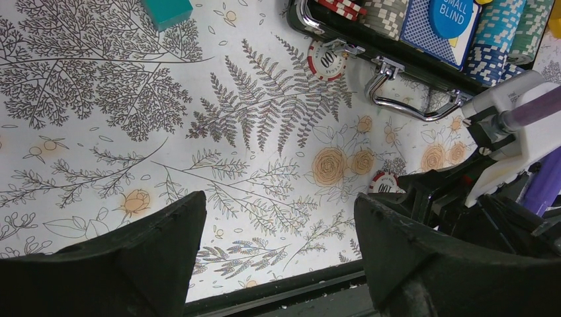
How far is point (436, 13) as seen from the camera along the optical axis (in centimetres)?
25.6

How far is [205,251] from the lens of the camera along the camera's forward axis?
0.250 m

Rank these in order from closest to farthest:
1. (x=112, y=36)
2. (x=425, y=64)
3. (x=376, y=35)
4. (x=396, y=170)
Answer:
(x=112, y=36), (x=376, y=35), (x=425, y=64), (x=396, y=170)

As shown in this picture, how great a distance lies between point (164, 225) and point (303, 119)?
0.185 metres

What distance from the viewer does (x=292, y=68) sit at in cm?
24.7

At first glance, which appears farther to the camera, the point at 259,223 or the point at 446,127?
the point at 446,127

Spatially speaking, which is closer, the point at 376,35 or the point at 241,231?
the point at 376,35

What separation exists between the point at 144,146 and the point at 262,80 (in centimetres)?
10.8

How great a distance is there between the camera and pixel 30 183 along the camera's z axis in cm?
19.1

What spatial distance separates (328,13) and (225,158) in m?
0.138

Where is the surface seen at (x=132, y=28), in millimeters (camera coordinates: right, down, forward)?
(-103, -93, 195)

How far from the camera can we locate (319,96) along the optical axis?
263mm

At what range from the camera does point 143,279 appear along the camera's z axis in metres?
0.085

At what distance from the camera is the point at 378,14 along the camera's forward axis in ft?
0.722

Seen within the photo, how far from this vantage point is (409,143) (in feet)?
1.051

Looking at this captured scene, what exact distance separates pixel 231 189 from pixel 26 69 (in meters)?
0.160

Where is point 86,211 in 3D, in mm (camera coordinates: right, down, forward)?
(-144, 37, 207)
